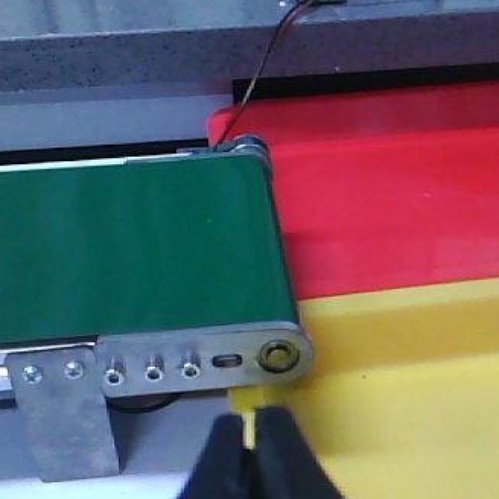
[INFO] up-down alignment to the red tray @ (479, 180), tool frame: down by 6 cm
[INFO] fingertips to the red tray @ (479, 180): 44 cm
